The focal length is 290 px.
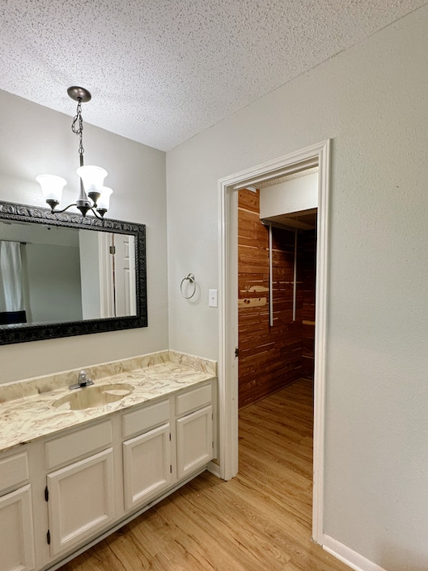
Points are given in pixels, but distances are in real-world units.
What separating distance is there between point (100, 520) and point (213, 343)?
47.8 inches

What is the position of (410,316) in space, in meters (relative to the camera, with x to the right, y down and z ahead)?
(0.84, 0.14, 1.30)

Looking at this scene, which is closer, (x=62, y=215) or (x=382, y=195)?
(x=382, y=195)

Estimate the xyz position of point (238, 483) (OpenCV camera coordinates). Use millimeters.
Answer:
(175, 1433, 2010)

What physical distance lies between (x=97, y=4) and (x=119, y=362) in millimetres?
1887

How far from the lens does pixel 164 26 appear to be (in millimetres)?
1297

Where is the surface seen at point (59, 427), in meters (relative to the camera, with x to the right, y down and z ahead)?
(-0.74, 0.68, 1.29)

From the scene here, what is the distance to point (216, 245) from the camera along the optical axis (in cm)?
208

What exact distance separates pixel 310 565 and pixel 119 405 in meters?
1.27

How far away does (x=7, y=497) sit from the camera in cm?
113

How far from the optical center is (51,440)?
1.27m

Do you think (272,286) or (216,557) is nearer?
(216,557)

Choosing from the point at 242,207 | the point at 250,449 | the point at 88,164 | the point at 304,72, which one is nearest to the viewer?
the point at 304,72

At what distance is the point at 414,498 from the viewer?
1266 mm

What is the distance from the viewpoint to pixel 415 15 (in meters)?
1.31

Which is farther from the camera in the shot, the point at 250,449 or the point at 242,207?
the point at 242,207

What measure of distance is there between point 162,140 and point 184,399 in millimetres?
1895

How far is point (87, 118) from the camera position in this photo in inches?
75.9

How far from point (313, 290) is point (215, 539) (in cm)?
334

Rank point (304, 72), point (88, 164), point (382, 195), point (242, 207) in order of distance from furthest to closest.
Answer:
point (242, 207)
point (88, 164)
point (304, 72)
point (382, 195)

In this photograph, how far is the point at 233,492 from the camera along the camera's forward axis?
75.5 inches

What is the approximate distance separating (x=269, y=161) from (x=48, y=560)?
235 cm

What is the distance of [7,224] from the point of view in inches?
63.1
